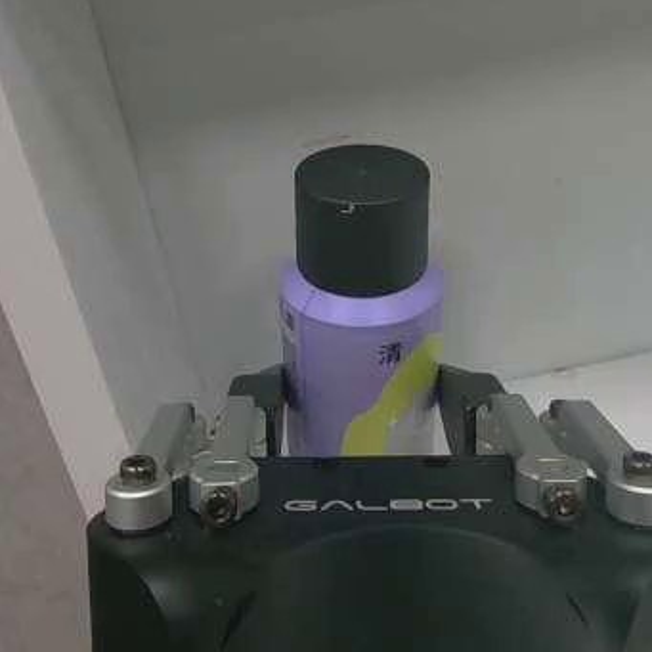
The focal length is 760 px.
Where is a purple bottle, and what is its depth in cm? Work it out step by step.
Pixel: (362, 293)
Opposite edges: (282, 301), (440, 301)
Size in the image = 440 - 282 = 158 px
Physical size ≈ 4.1 cm
Depth = focal length × physical size / size in the image = 760 × 4.1 / 158 = 19.7 cm
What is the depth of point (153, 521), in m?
0.129
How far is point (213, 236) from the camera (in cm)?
27.0
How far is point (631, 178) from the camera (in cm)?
27.5
